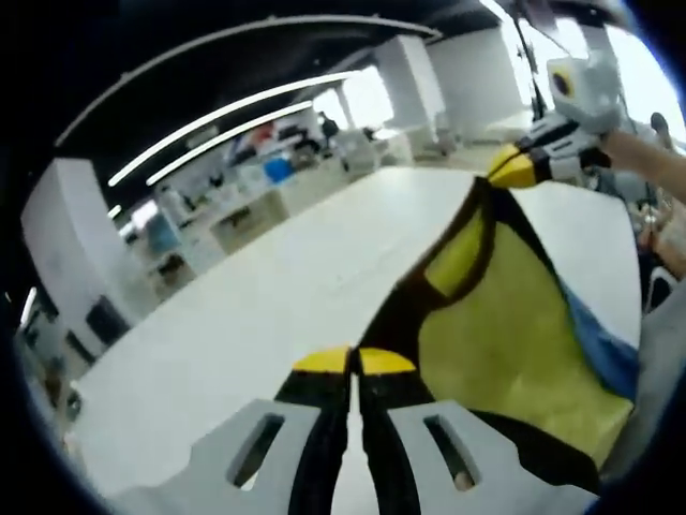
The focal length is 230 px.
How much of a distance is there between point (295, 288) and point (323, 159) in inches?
86.77

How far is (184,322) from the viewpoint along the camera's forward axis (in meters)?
0.55

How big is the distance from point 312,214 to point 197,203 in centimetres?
502.5

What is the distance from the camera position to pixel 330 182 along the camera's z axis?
2.43 metres

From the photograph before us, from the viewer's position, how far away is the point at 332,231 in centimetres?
72.9

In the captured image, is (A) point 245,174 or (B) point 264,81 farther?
(B) point 264,81

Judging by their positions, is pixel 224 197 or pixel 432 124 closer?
pixel 224 197

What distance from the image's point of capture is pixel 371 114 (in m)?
4.54

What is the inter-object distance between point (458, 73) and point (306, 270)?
16.566 feet

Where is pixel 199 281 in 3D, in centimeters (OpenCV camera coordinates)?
(-60.9, 12.1, 76.6)

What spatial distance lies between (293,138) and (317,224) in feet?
14.86

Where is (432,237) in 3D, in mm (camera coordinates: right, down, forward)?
(192, -33, 521)

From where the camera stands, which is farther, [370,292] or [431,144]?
[431,144]

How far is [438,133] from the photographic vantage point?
3.26 meters

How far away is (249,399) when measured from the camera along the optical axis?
11.61 inches

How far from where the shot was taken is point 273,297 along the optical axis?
1.724 ft

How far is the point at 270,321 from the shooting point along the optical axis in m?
0.46

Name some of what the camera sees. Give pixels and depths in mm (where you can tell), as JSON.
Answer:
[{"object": "desk", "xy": [268, 322], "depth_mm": 453}, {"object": "garment", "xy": [515, 333]}]
